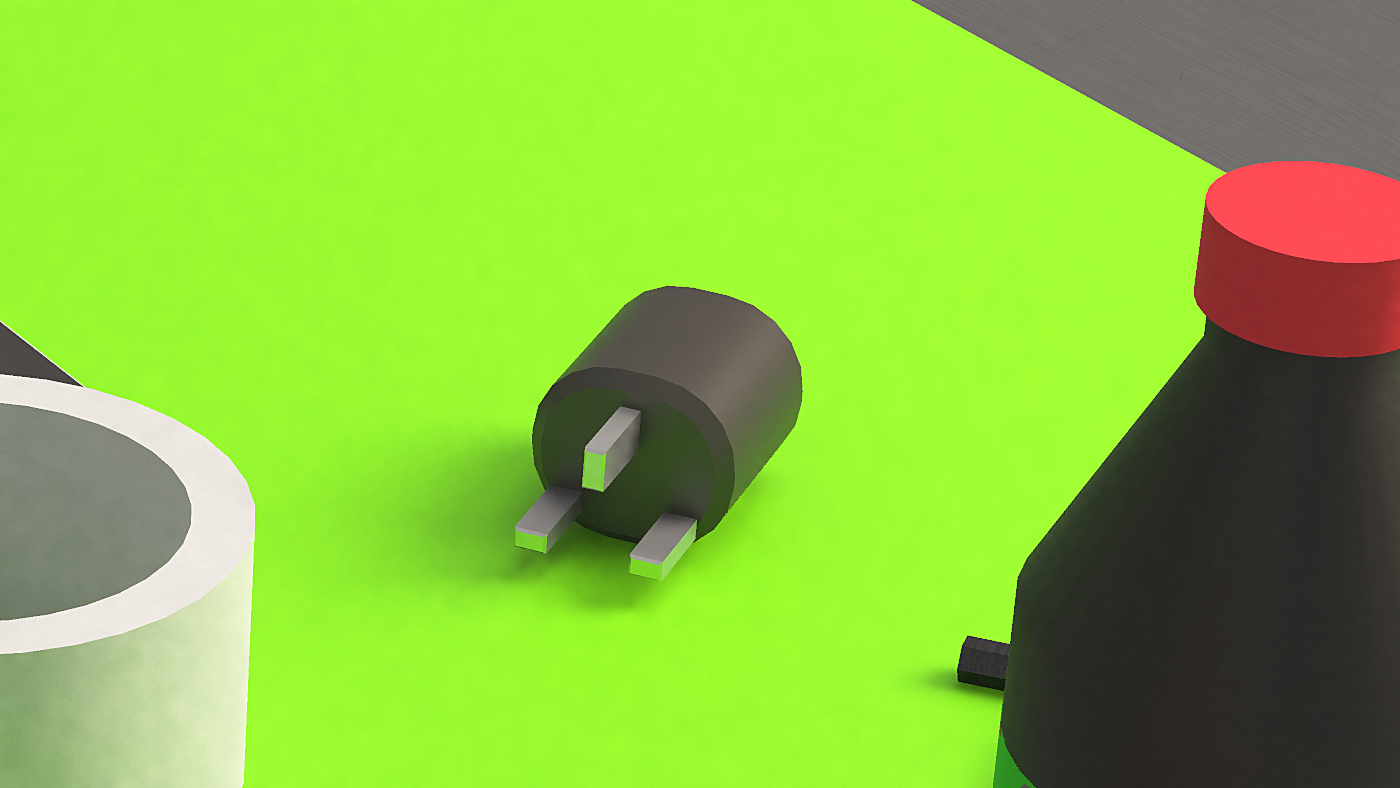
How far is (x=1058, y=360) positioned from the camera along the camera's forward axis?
1.086m

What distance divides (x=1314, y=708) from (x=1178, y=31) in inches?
106.65

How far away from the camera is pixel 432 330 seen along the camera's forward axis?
1077 millimetres

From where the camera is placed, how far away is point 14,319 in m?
1.068

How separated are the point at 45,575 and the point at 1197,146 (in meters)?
2.322

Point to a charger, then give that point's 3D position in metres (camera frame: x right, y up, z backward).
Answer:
(662, 424), at (-0.007, -0.005, -0.990)

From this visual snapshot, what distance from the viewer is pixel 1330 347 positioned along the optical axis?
68.6 centimetres

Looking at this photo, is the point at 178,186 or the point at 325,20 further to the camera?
the point at 325,20

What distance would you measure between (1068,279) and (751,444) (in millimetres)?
140

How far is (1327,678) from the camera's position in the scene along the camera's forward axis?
69.1cm

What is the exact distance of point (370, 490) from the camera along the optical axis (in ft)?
3.335

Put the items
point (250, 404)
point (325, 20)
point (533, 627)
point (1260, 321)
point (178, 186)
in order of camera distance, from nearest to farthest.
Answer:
point (1260, 321), point (533, 627), point (250, 404), point (178, 186), point (325, 20)

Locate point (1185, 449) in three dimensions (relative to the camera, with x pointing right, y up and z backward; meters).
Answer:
(0.061, -0.007, -0.698)

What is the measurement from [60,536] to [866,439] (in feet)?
0.584

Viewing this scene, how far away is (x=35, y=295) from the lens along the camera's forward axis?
1.078m

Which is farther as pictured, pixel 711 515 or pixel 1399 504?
pixel 711 515

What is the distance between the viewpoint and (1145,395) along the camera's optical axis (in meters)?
1.075

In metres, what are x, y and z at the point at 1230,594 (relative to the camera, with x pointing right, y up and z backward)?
(0.066, -0.025, -0.692)
